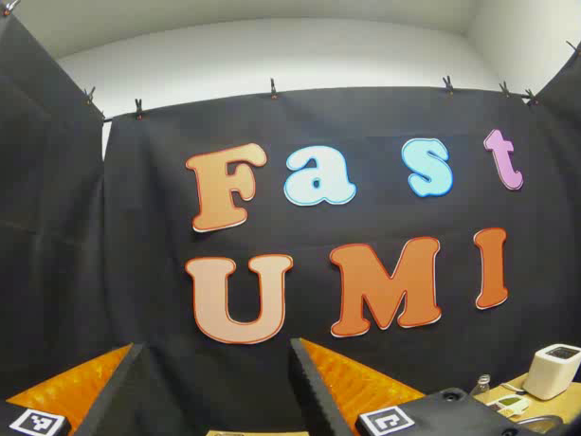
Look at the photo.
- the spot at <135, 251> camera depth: 83.8 cm
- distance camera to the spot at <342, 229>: 84.4 cm
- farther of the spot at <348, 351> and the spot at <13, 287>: The spot at <348, 351>
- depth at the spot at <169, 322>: 78.1 cm
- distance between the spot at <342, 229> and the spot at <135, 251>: 62.6 cm
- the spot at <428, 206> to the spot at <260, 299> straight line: 58.9 cm
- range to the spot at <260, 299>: 77.7 cm
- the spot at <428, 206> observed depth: 87.4 cm
